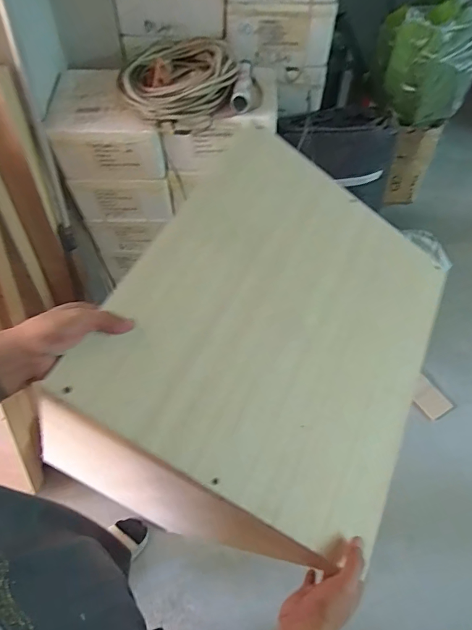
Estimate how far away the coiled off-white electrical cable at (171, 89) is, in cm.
116.4
